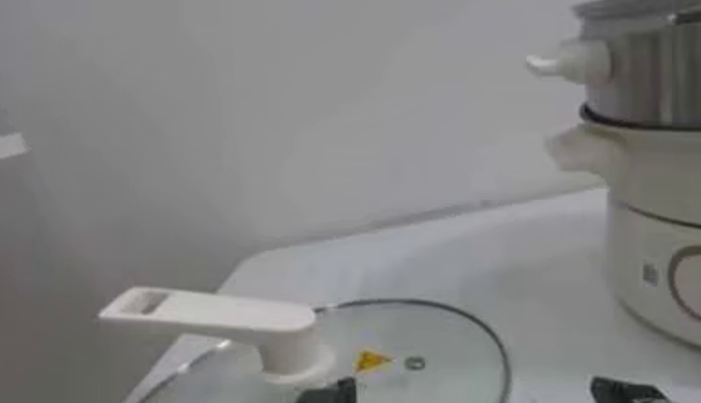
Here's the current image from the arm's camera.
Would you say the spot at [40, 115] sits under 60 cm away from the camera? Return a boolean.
false
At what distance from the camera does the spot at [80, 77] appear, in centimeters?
80.4 cm
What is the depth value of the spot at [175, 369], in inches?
21.1 in
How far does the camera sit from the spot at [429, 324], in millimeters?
487 mm
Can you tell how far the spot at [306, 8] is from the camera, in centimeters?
73.2 cm
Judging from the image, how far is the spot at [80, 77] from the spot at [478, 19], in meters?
0.490 m
